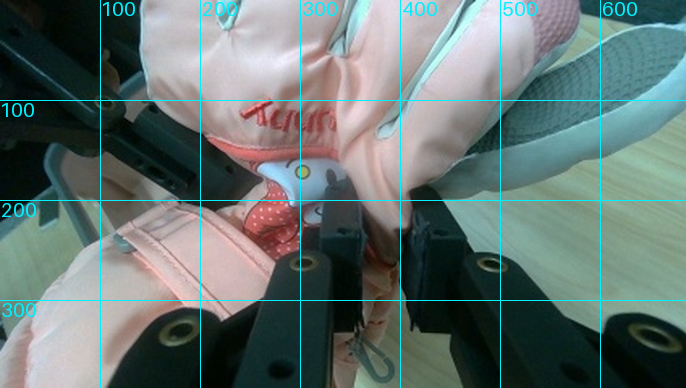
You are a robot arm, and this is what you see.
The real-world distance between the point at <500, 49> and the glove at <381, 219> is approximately 5 cm.
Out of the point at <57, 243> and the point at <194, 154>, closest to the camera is the point at <194, 154>.
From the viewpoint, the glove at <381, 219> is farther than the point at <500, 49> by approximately 2 cm.
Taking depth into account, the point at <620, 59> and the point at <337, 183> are 7 cm apart.
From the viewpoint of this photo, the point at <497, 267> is 7 cm away.
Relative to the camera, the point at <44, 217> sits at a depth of 39 cm.
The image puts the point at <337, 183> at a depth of 10 cm.
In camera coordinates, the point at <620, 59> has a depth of 8 cm.
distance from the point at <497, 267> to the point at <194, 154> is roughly 9 cm
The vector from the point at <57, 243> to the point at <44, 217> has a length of 5 cm.
